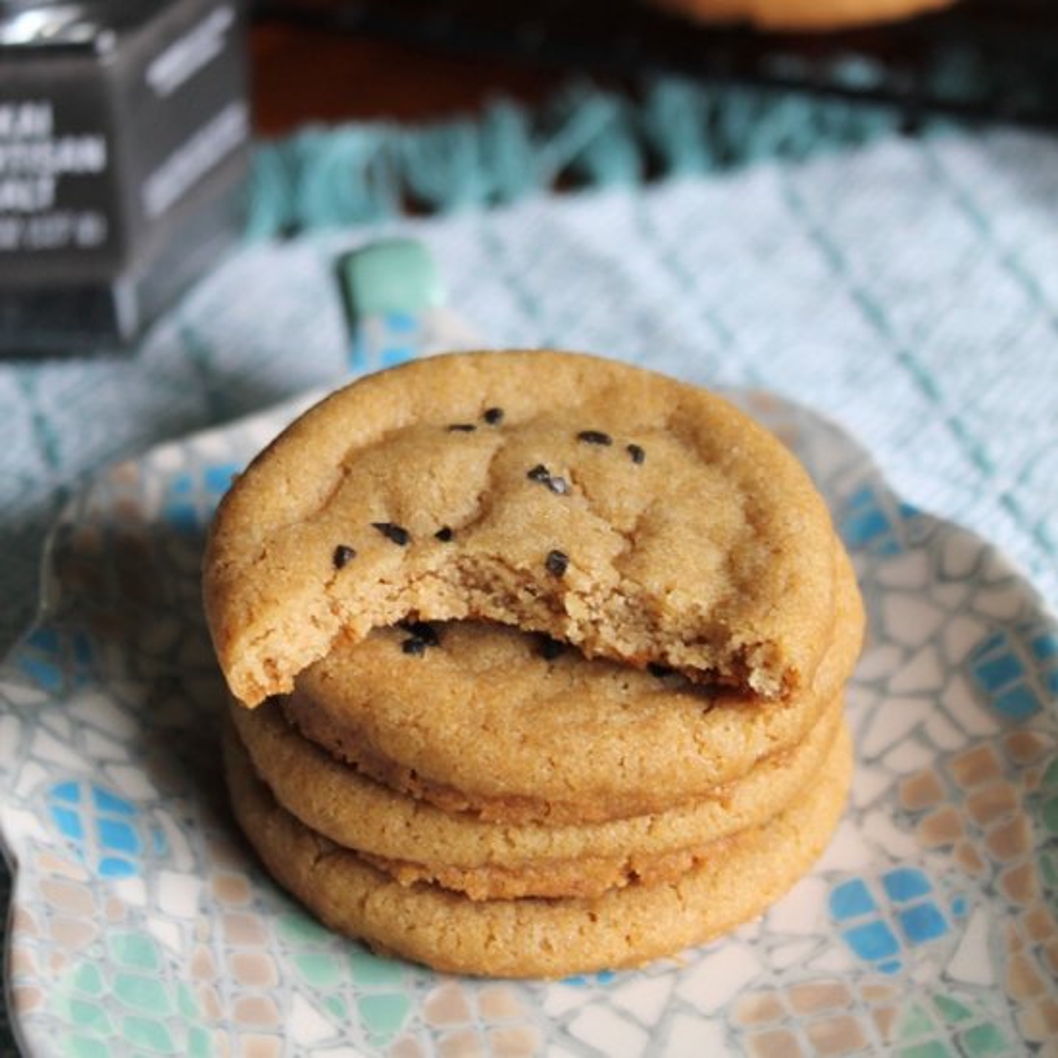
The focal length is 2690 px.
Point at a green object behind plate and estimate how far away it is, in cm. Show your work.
Position in the image: (389, 279)
Edge pixels: (339, 281), (439, 277)
Span in the image = sqrt((439 - 339)**2 + (281 - 277)**2) = 100 px
Real span ~ 1.5 cm
Distance = focal length * real span / span in the image = 2690 * 1.5 / 100 = 40.4 cm
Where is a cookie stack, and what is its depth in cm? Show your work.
Position in the image: (533, 664)
Edge pixels: (210, 554), (845, 768)
Span in the image = sqrt((845 - 210)**2 + (768 - 554)**2) = 670 px
Real span ~ 8.0 cm
Distance = focal length * real span / span in the image = 2690 * 8.0 / 670 = 32.1 cm
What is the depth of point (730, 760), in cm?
31.4
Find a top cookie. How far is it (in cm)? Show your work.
Position in the image: (528, 526)
Edge pixels: (216, 520), (828, 531)
Span in the image = sqrt((828 - 216)**2 + (531 - 520)**2) = 612 px
Real span ~ 7.4 cm
Distance = focal length * real span / span in the image = 2690 * 7.4 / 612 = 32.5 cm
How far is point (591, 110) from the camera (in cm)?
50.8
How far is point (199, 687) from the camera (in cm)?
36.2
